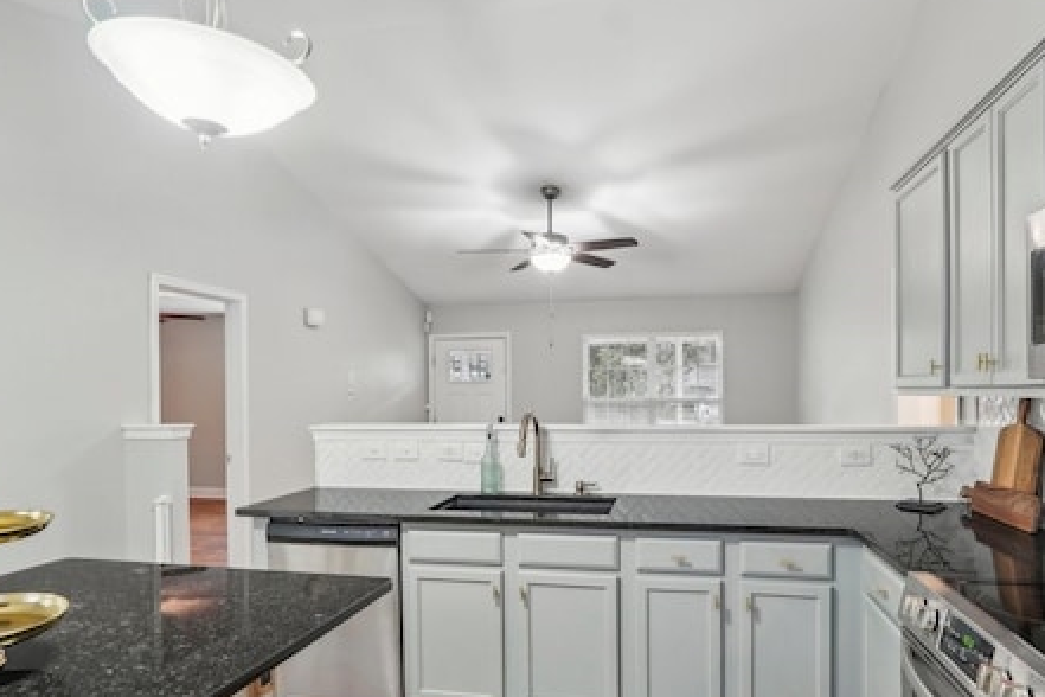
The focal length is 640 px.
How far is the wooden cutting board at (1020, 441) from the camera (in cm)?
218.6
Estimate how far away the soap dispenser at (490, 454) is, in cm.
307.0
